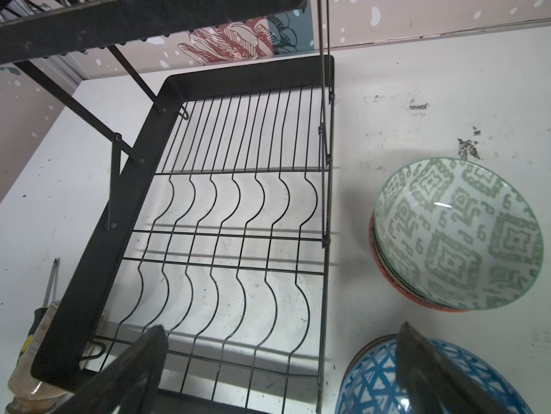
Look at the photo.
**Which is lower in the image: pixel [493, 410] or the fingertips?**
Pixel [493, 410].

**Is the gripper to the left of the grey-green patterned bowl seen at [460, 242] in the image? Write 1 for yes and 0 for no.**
1

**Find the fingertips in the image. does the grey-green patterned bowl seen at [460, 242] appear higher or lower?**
Higher.

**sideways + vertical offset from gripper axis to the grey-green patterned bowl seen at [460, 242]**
Right: 6.7 inches / down: 1.6 inches.

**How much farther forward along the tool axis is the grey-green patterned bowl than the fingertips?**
4.6 inches.

